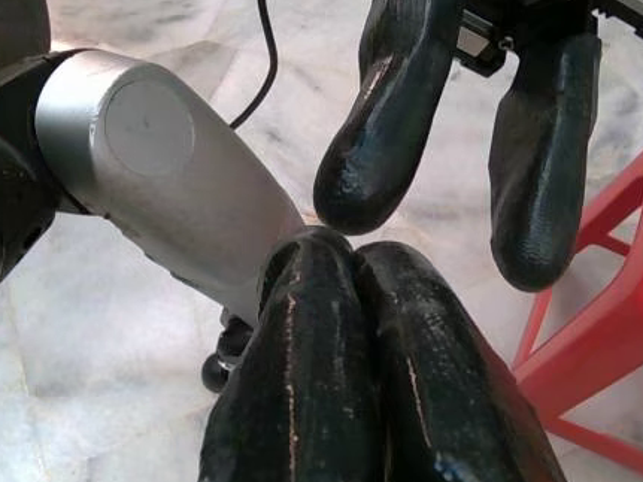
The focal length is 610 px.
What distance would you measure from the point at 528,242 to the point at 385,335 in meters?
0.068

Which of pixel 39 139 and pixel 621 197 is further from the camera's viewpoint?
pixel 621 197

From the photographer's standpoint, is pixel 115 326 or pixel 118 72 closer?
pixel 118 72

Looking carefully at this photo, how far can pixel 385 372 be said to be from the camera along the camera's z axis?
0.067 m

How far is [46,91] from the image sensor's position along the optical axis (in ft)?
0.945

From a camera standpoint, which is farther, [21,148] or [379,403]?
[21,148]

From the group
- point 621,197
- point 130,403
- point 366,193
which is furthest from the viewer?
point 130,403

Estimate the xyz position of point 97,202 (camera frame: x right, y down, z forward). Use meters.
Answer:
(-0.114, -0.020, 0.305)

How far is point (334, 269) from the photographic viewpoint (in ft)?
0.259

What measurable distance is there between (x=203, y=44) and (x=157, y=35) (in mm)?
106

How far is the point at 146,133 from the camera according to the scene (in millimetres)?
303

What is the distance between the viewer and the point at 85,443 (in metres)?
0.843

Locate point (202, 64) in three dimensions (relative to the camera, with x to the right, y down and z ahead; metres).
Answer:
(-0.241, -0.353, 1.192)

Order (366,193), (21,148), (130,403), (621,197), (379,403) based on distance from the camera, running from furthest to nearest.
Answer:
1. (130,403)
2. (621,197)
3. (21,148)
4. (366,193)
5. (379,403)

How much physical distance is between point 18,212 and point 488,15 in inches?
8.64

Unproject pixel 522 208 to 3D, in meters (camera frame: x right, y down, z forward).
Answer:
(0.045, -0.007, 0.132)

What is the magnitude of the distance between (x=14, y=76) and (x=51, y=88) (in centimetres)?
1.7

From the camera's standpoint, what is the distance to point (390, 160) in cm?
12.2

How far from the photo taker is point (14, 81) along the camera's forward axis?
0.923 ft

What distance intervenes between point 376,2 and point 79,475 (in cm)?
84.7

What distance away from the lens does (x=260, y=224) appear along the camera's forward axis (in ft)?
1.231

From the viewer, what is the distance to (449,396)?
0.061m

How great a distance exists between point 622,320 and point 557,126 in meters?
0.525
